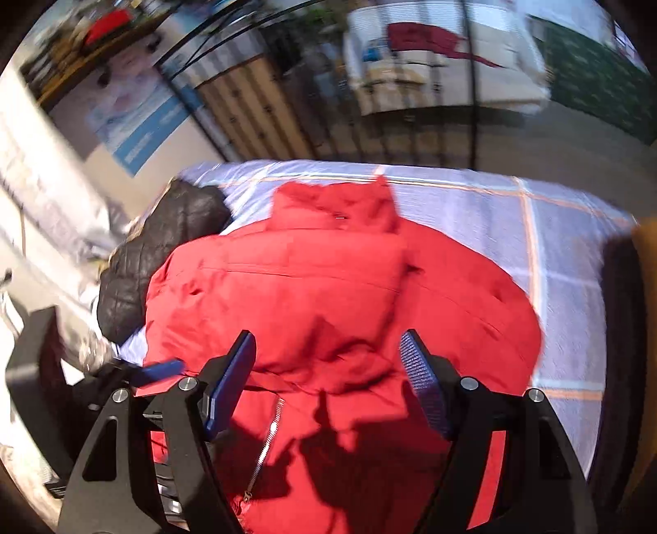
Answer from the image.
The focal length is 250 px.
As seen in the photo, which lies farther from the camera: pixel (266, 182) or pixel (151, 252)?

pixel (266, 182)

As seen in the photo, which lies farther from the camera: pixel (134, 159) or pixel (302, 208)?

pixel (134, 159)

As seen in the photo, which lies farther from the camera: pixel (274, 212) or pixel (395, 69)?

pixel (395, 69)

What distance is pixel (353, 255) from the camera at? A rough figure will do.

0.20 meters

